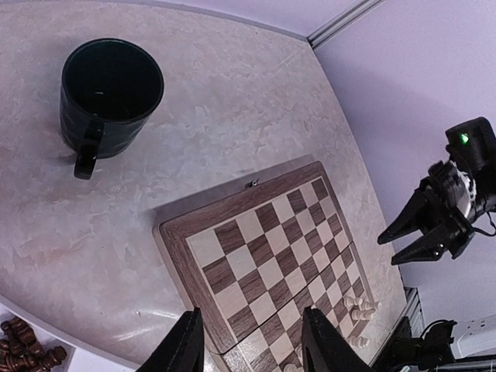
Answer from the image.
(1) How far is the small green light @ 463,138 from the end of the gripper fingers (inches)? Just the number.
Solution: 13.3
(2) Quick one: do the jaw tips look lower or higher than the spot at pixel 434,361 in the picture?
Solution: higher
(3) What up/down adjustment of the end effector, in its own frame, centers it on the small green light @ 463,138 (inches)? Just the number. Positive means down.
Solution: -1.0
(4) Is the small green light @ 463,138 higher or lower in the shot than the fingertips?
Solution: higher
